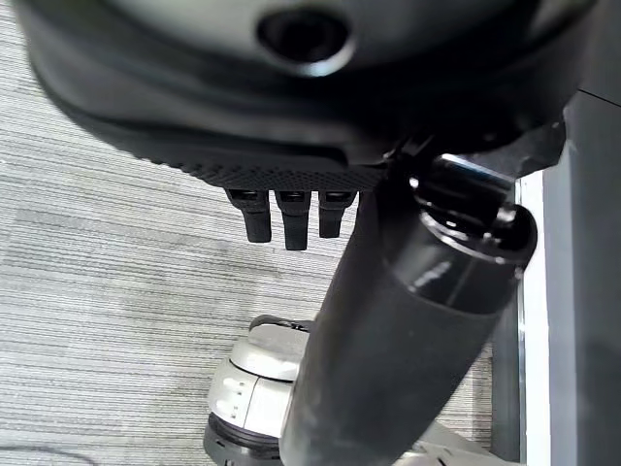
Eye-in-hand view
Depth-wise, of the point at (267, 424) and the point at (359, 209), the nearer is the point at (359, 209).
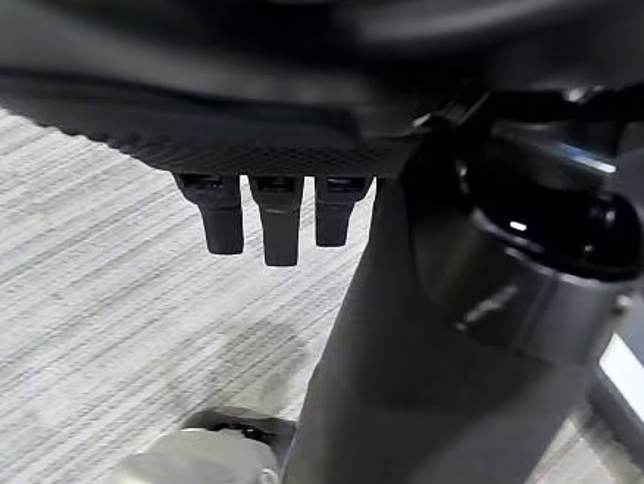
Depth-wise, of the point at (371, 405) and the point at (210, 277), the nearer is the point at (371, 405).
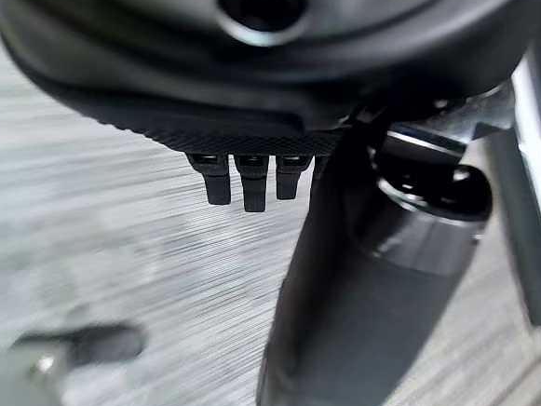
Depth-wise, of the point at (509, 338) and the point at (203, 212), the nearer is the point at (203, 212).
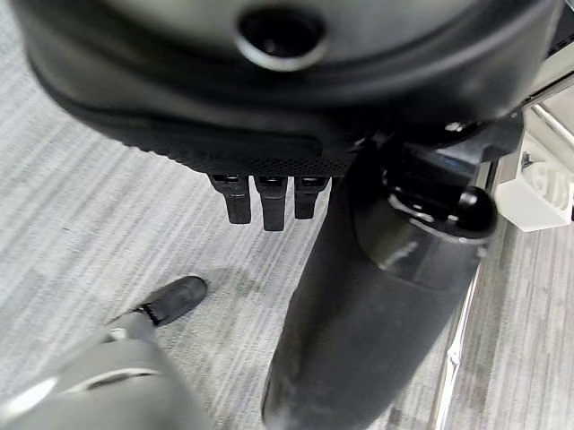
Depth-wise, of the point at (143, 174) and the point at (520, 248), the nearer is the point at (143, 174).
